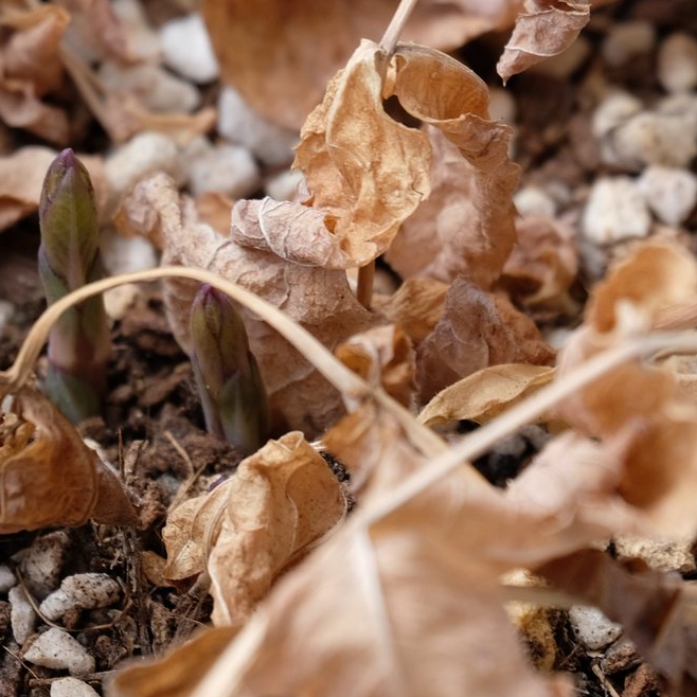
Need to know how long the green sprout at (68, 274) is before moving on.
24mm.
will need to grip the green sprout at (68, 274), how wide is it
6mm.
